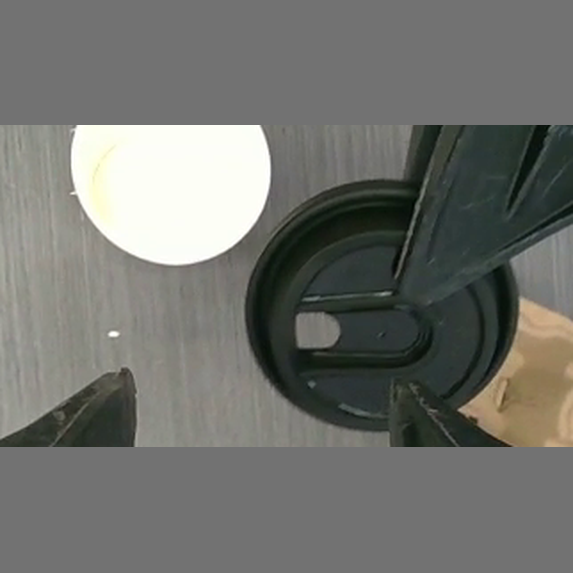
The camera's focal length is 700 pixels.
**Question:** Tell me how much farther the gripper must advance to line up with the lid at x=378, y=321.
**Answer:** 56mm

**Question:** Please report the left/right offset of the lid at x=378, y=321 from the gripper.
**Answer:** 35mm right

